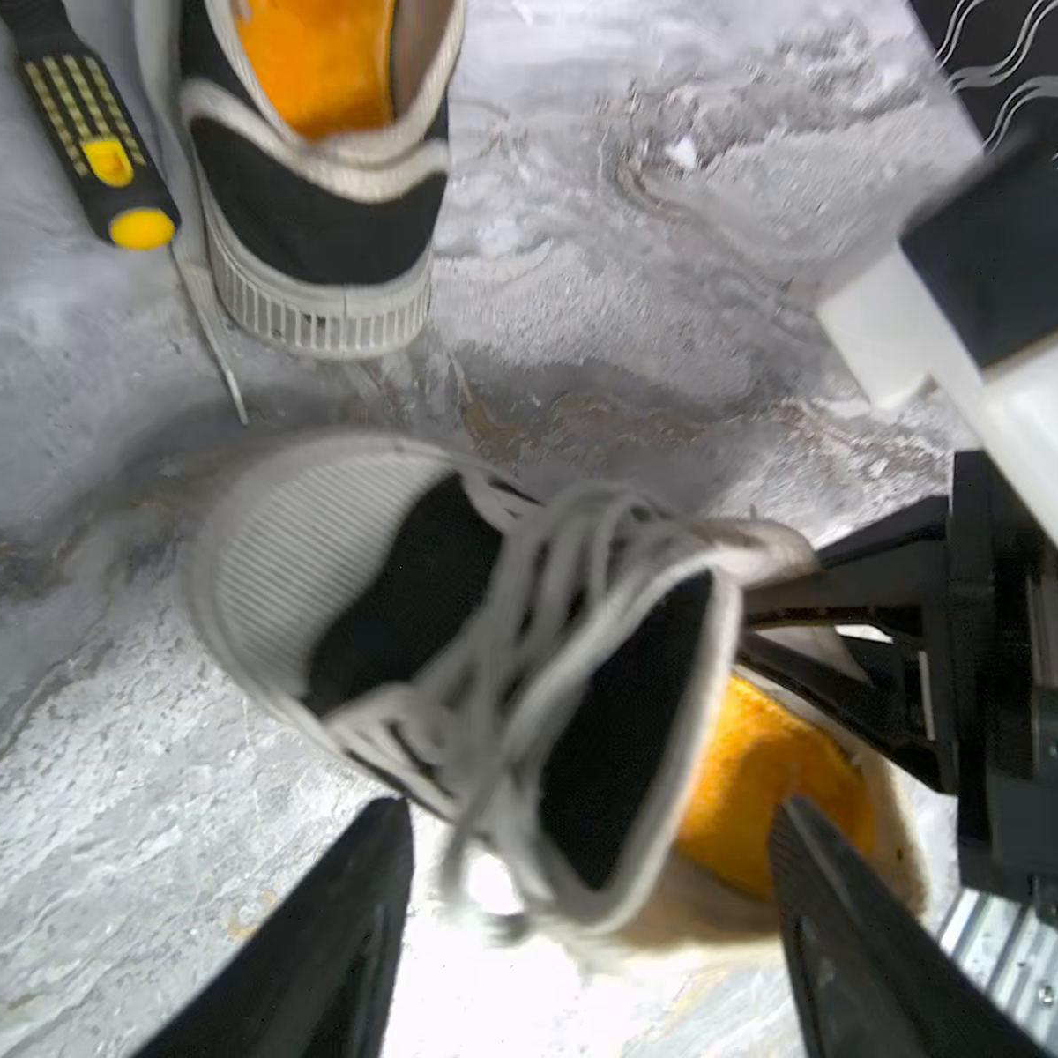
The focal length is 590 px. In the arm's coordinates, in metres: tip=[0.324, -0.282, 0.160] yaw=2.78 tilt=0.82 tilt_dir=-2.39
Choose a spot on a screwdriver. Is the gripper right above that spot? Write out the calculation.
Screwdriver: pixel (106, 160)
Going straight down, the gripper lands at: (430, 737)
Gap right in the picture ≈ -0.118 m
Gap up in the picture ≈ 0.169 m
Picture right, in the arm's axes = (cos(yaw), sin(yaw)) = (cos(2.78), sin(2.78)) = (-0.935, 0.354)
Picture up, in the arm's axes = (-sin(yaw), cos(yaw)) = (-0.354, -0.935)
Move = gap right × picture right + gap up × picture up = -0.118 × (-0.935, 0.354) + 0.169 × (-0.354, -0.935) = (0.051, -0.200) m
New position = tip + move = (0.324, -0.282) + (0.051, -0.200) = (0.375, -0.482) m
Length of the move = √(0.051² + (-0.200)²) = 0.206 m
Lined up (within 0.02 m)? 0.206 ≥ 0.02, so no
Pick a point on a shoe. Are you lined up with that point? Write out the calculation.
Shoe: pixel (305, 167)
Going straight down, the gripper lands at: (430, 737)
Gap right in the picture ≈ -0.058 m
Gap up in the picture ≈ 0.150 m
Picture right, in the arm's axes = (cos(yaw), sin(yaw)) = (cos(2.78), sin(2.78)) = (-0.935, 0.354)
Picture up, in the arm's axes = (-sin(yaw), cos(yaw)) = (-0.354, -0.935)
Move = gap right × picture right + gap up × picture up = -0.058 × (-0.935, 0.354) + 0.150 × (-0.354, -0.935) = (0.001, -0.161) m
New position = tip + move = (0.324, -0.282) + (0.001, -0.161) = (0.325, -0.443) m
Length of the move = √(0.001² + (-0.161)²) = 0.161 m
Lined up (within 0.02 m)? 0.161 ≥ 0.02, so no
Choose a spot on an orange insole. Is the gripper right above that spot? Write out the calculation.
Orange insole: pixel (317, 46)
Going straight down, the gripper lands at: (430, 737)
Gap right in the picture ≈ -0.063 m
Gap up in the picture ≈ 0.233 m
Picture right, in the arm's axes = (cos(yaw), sin(yaw)) = (cos(2.78), sin(2.78)) = (-0.935, 0.354)
Picture up, in the arm's axes = (-sin(yaw), cos(yaw)) = (-0.354, -0.935)
Move = gap right × picture right + gap up × picture up = -0.063 × (-0.935, 0.354) + 0.233 × (-0.354, -0.935) = (-0.024, -0.240) m
New position = tip + move = (0.324, -0.282) + (-0.024, -0.240) = (0.300, -0.522) m
Length of the move = √((-0.024)² + (-0.240)²) = 0.241 m
Lined up (within 0.02 m)? 0.241 ≥ 0.02, so no
